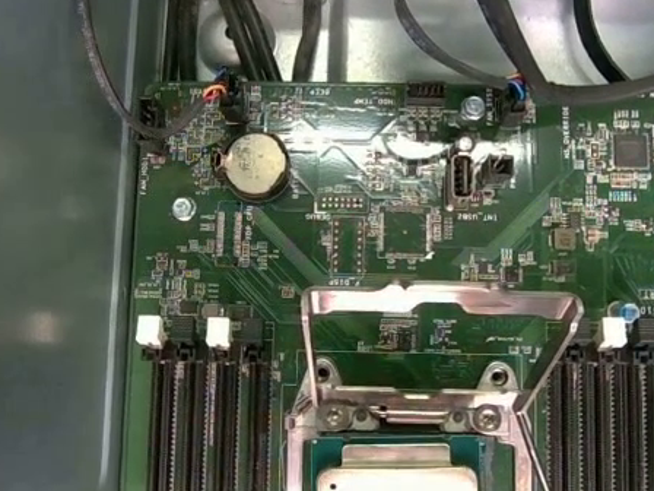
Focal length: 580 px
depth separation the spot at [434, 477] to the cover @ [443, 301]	1.8 inches
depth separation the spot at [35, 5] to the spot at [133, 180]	2.1 inches
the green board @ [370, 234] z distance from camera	7.4 inches
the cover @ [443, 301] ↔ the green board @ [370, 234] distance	1.3 inches
